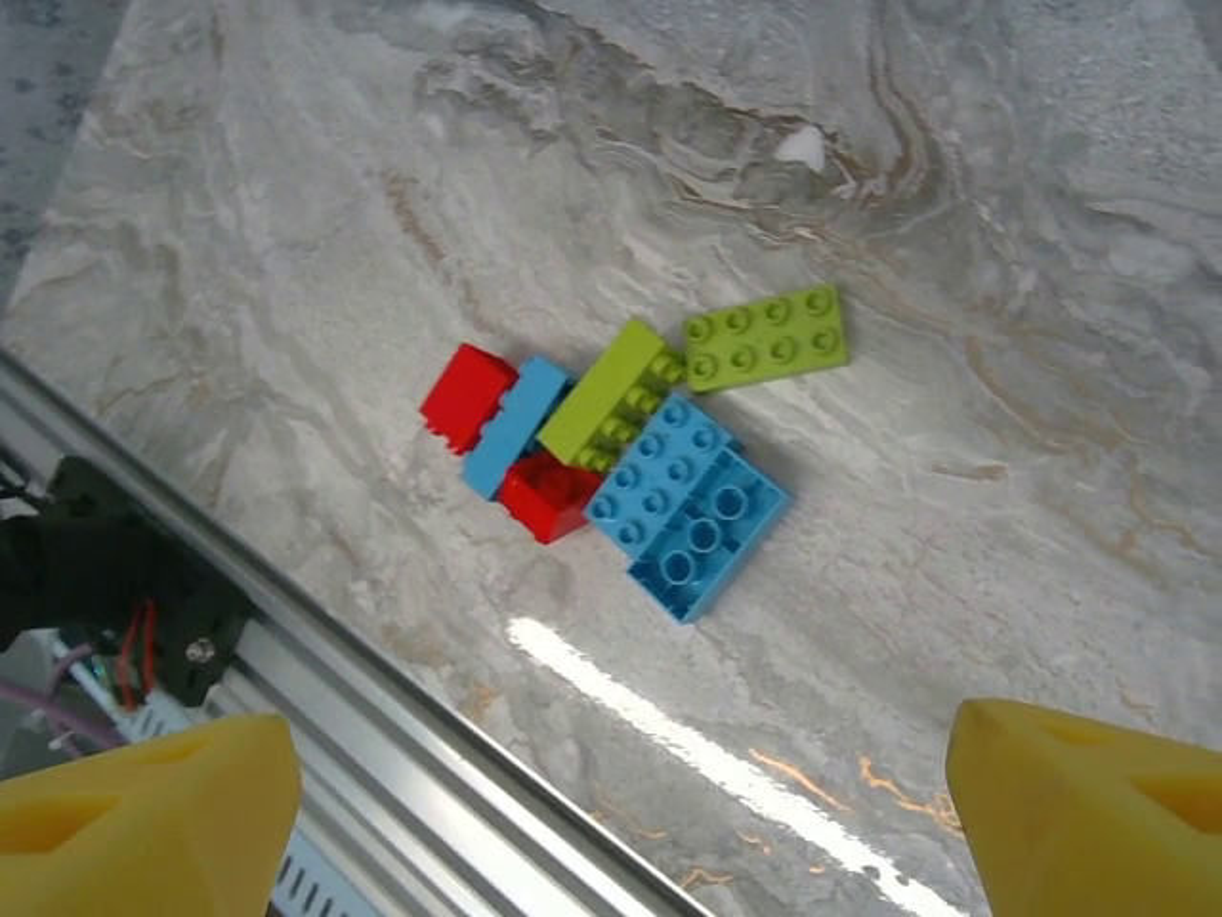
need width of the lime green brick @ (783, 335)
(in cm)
3.2
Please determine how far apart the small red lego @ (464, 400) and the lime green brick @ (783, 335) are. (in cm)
13.9
